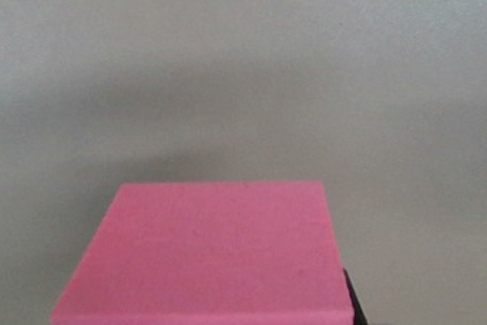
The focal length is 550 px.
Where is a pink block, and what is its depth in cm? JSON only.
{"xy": [202, 315], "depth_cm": 10.5}
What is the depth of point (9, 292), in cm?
33.5
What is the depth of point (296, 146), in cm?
31.3
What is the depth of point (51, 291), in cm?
33.3
